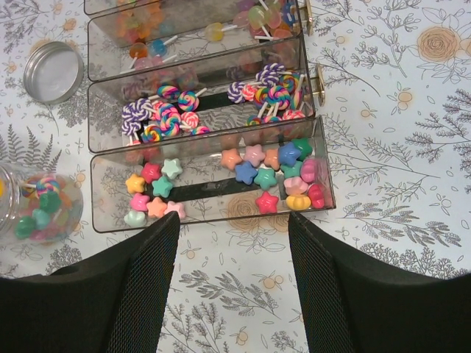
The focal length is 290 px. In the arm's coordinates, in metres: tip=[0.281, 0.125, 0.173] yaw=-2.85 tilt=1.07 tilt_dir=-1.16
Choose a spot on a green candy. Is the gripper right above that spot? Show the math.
Green candy: pixel (49, 200)
Spot straight below the gripper: (266, 225)
Error right in the image: about -0.231 m
Error up in the image: about 0.026 m
Image right, in the arm's axes = (cos(yaw), sin(yaw)) = (cos(-2.85), sin(-2.85)) = (-0.958, -0.287)
Image up, in the arm's axes = (-sin(yaw), cos(yaw)) = (0.287, -0.958)
Move = error right * image right + error up * image up = -0.231 * (-0.958, -0.287) + 0.026 * (0.287, -0.958) = (0.229, 0.041) m
Target = tip + move = (0.281, 0.125) + (0.229, 0.041) = (0.510, 0.166) m
Length of the move = sqrt(0.229^2 + 0.041^2) = 0.233 m
Lined up (within 0.02 m)? 0.233 >= 0.02, so no
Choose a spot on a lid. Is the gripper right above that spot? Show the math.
Lid: pixel (53, 76)
Spot straight below the gripper: (266, 225)
Error right in the image: about -0.288 m
Error up in the image: about 0.201 m
Image right, in the arm's axes = (cos(yaw), sin(yaw)) = (cos(-2.85), sin(-2.85)) = (-0.958, -0.287)
Image up, in the arm's axes = (-sin(yaw), cos(yaw)) = (0.287, -0.958)
Move = error right * image right + error up * image up = -0.288 * (-0.958, -0.287) + 0.201 * (0.287, -0.958) = (0.334, -0.110) m
Target = tip + move = (0.281, 0.125) + (0.334, -0.110) = (0.615, 0.015) m
Length of the move = sqrt(0.334^2 + (-0.110)^2) = 0.352 m
Lined up (within 0.02 m)? 0.352 >= 0.02, so no
